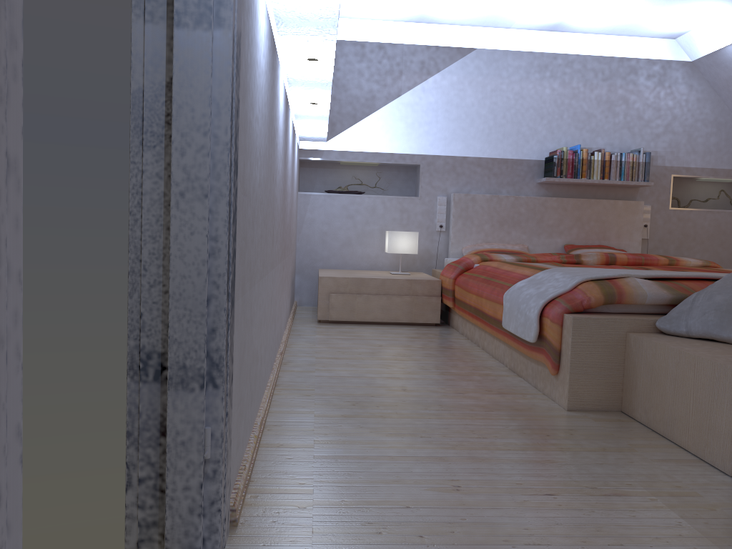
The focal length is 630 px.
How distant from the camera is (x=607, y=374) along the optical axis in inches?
94.3

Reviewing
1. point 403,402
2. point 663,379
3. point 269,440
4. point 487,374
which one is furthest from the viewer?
point 487,374

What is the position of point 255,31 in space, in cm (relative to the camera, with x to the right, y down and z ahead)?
(-28, -62, 161)

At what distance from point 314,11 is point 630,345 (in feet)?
5.40

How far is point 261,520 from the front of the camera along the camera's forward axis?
4.59 ft

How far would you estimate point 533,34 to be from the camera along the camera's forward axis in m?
5.31

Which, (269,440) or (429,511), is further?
(269,440)

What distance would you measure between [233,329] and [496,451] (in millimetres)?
997

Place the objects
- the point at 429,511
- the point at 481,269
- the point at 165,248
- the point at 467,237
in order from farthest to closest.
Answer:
the point at 467,237, the point at 481,269, the point at 429,511, the point at 165,248

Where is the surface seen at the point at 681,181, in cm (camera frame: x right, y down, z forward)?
(289, -85, 581)

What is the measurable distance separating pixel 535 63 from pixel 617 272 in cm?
326

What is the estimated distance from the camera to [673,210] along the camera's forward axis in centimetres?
551

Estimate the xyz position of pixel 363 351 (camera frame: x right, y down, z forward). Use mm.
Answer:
(-14, 415, 3426)

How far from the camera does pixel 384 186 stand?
5603mm

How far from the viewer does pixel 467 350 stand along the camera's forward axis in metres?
3.57

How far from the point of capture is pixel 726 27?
483 cm

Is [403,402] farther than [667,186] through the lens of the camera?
No

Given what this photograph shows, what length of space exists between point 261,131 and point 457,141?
12.2 feet

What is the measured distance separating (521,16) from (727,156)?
222 centimetres

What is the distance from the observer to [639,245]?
540 centimetres

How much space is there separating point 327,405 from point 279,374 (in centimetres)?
52

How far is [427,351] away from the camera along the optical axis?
3497 mm

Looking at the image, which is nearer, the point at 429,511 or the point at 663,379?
the point at 429,511
